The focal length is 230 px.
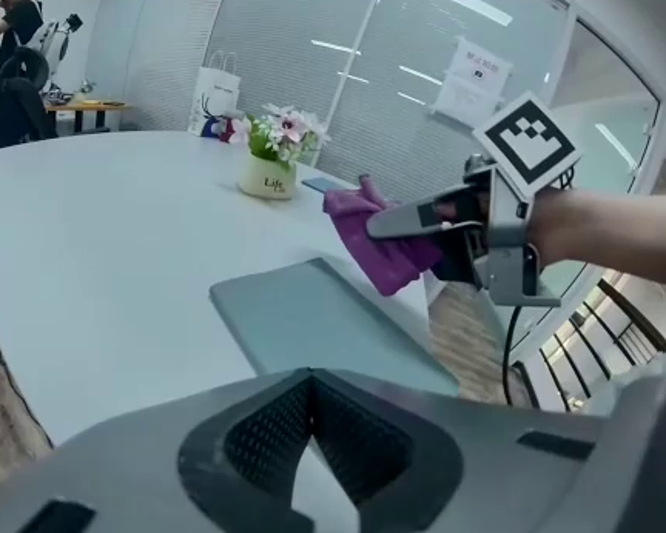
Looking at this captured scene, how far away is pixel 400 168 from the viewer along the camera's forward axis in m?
1.278

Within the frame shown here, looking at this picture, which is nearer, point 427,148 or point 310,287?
point 310,287

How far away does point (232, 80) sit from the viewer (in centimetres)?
73.0

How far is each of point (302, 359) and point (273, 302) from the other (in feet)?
0.207

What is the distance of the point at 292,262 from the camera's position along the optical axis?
0.995 feet

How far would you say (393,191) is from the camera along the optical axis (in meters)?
1.342

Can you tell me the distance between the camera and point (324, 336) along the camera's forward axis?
8.14 inches

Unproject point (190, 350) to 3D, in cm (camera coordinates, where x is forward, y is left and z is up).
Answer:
(15.3, 10.7, -6.6)

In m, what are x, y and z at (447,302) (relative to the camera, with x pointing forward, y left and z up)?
(1.878, -0.968, -0.310)

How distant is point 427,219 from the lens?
0.626 ft

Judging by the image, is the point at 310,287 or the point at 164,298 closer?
the point at 164,298

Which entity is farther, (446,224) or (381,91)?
(381,91)

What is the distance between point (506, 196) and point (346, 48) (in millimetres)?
1499

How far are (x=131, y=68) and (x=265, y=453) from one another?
3009mm

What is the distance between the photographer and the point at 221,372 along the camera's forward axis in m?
0.152

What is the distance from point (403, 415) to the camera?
0.218ft

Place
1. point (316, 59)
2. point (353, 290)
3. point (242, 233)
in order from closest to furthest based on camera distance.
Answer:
point (353, 290), point (242, 233), point (316, 59)

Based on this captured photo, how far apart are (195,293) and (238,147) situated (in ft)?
2.744

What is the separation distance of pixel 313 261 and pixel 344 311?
8.6 cm

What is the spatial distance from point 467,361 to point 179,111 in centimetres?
280.4

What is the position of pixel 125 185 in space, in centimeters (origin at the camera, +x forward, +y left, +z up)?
(29.6, 35.4, 13.7)

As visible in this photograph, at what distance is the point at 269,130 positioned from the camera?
1.165ft

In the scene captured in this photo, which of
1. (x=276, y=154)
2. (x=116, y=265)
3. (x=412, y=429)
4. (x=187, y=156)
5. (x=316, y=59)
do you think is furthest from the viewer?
(x=316, y=59)
